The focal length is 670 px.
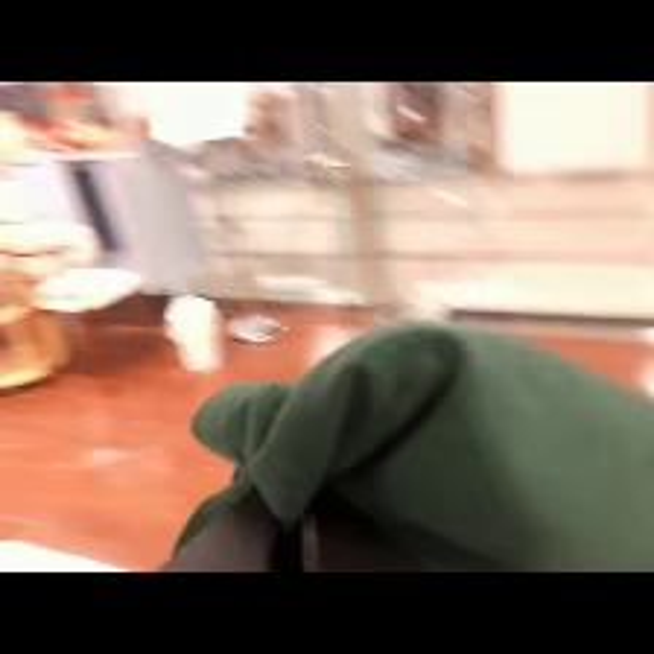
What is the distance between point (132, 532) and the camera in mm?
980

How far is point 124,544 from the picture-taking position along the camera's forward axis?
3.151 ft

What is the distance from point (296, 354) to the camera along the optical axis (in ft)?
4.702
